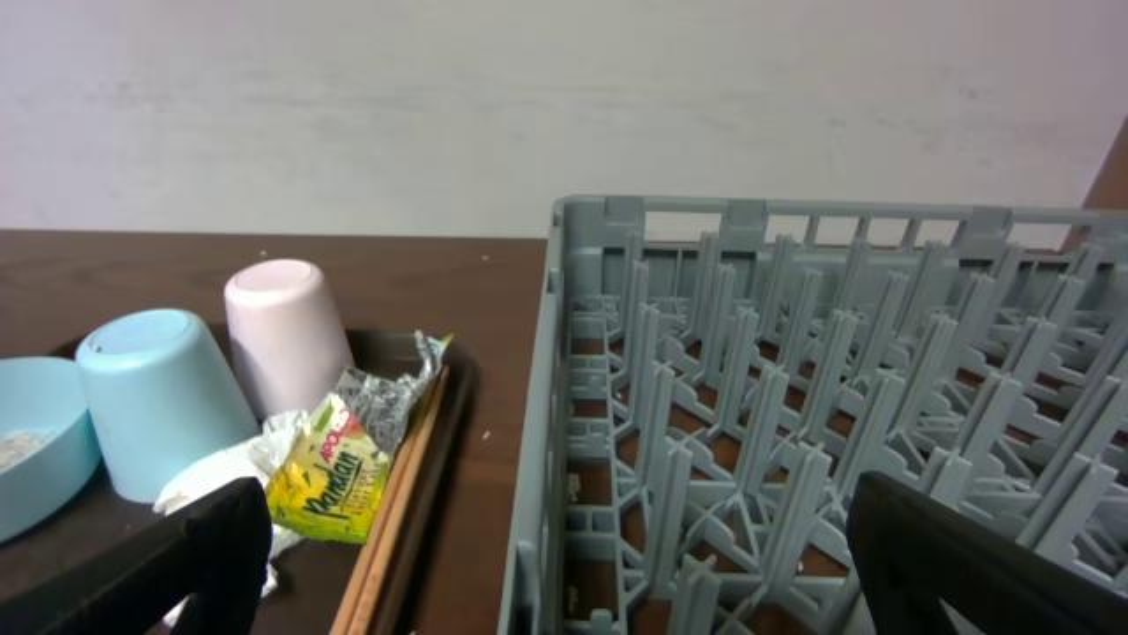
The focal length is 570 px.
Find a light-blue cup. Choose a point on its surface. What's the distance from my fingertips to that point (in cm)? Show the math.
Where the fingertips would meet: pixel (557, 525), depth ≈ 9.5 cm
Light-blue cup: pixel (170, 411), depth ≈ 28.2 cm
Ahead = object depth - fingertip depth = 28.2 - 9.5 = 18.7 cm
Right of the fingertips ≈ -19.3 cm
Down from the fingertips ≈ 1.3 cm
Distance = √(ahead² + right² + down²) = √(18.7² + (-19.3)² + 1.3²) = 26.9 cm
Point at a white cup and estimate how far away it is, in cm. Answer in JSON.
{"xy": [291, 355], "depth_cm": 33.6}
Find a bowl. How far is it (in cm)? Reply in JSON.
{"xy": [44, 417], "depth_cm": 33.7}
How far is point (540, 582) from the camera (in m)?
0.174
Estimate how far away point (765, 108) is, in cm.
54.6
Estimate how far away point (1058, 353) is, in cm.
40.5
